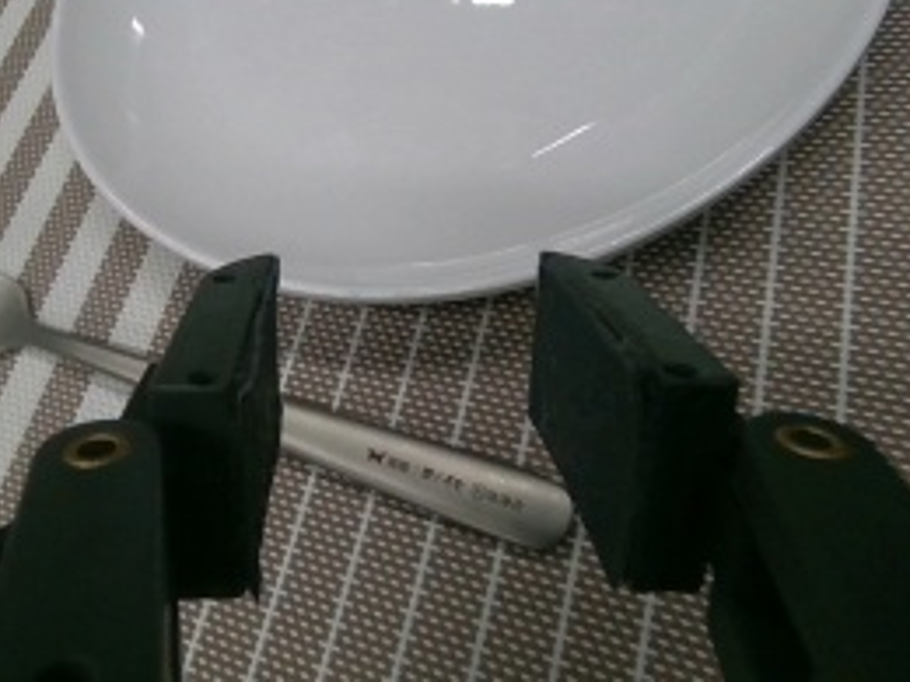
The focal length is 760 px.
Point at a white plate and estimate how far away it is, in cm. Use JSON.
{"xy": [481, 54], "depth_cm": 18.3}
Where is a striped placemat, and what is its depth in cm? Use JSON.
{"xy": [897, 368], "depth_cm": 13.2}
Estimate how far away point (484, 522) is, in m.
0.136
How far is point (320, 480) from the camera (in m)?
0.150
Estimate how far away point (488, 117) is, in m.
0.174
